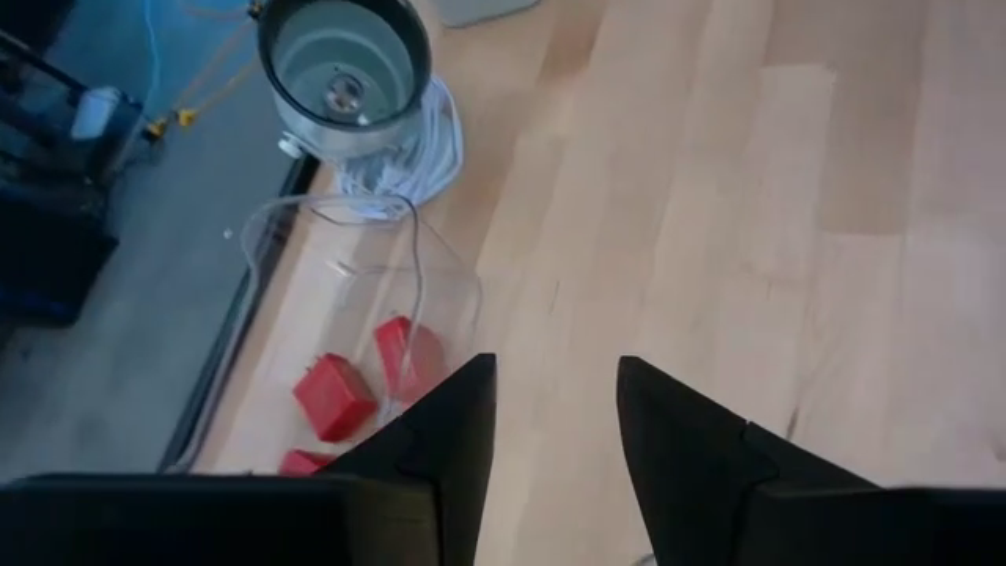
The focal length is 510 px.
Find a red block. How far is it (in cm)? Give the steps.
Location: (334, 395)
Endpoints: (306, 372), (359, 425)
Size in the image = sqrt((359 - 306)^2 + (425 - 372)^2) = 75 px
Real size ≈ 6.2 cm
Depth = focal length * real size / size in the image = 510 * 6.2 / 75 = 42.2 cm
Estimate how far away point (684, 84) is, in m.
0.398
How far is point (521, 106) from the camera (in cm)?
46.3
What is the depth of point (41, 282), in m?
2.190
